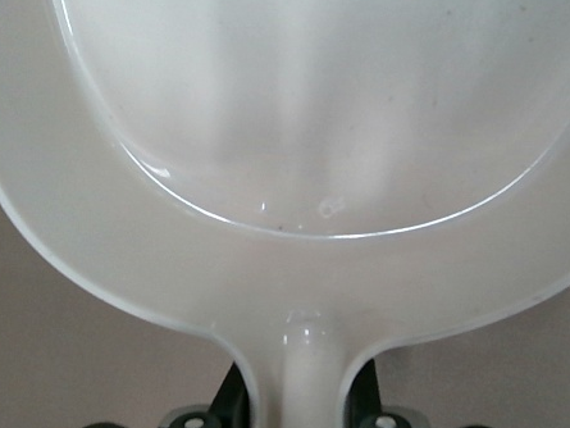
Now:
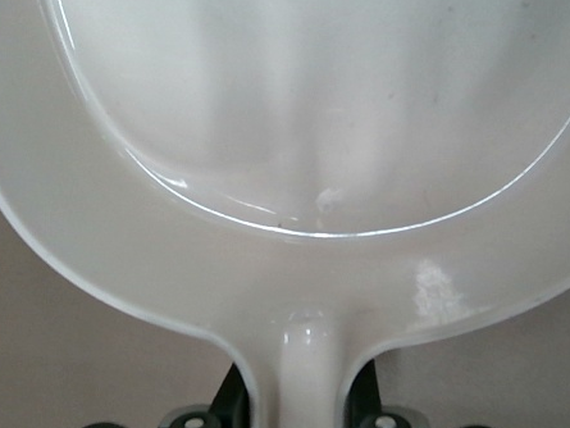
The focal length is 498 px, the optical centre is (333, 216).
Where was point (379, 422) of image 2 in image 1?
on the gripper
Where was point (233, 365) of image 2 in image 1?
on the gripper
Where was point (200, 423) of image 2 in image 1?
on the gripper
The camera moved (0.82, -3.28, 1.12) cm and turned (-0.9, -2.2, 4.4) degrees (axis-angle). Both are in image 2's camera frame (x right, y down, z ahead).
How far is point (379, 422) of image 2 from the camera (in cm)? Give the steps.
Same point in image 1: it moves with the camera, so can't triangulate
Depth by eye ≈ 11.8 cm
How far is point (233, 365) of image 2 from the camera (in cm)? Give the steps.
Same point in image 1: it moves with the camera, so can't triangulate
Depth by eye ≈ 15.2 cm
